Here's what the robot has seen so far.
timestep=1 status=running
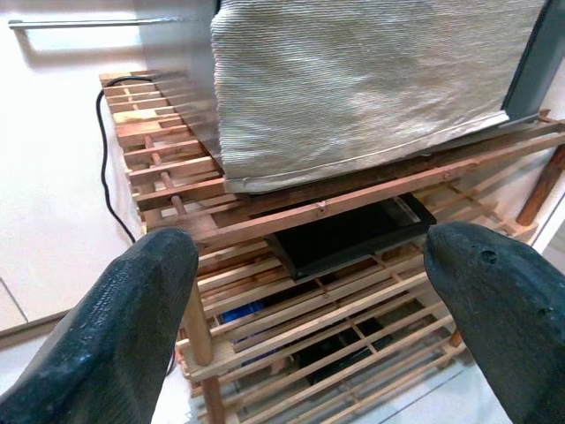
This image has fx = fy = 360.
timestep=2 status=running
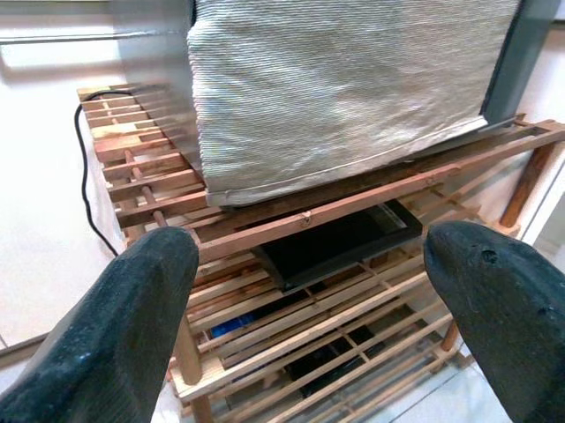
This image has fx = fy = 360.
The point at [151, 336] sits 7.0cm from the camera.
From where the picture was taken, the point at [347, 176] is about 32.0cm away.
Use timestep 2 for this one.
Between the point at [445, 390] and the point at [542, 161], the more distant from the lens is the point at [445, 390].
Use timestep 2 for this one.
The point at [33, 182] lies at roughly 63.1cm from the camera.
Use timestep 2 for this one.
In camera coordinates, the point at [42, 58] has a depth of 55.1cm.
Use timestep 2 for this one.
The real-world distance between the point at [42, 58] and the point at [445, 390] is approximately 103.3cm.
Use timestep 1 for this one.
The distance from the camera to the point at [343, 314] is 45.3cm.
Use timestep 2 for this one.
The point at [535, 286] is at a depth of 6.2cm.
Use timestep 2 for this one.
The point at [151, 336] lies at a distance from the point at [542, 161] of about 62.4cm.
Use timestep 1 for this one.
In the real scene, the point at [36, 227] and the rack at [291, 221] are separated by 63.8cm, point to point.
